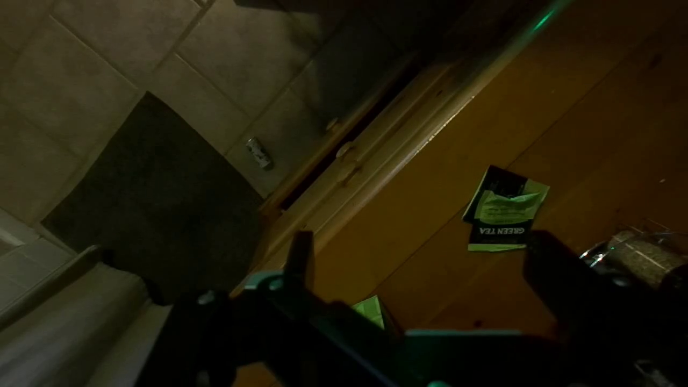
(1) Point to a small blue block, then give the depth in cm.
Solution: I can't find the small blue block in this picture.
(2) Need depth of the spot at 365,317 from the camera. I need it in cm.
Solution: 9 cm
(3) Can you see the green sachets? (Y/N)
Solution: Y
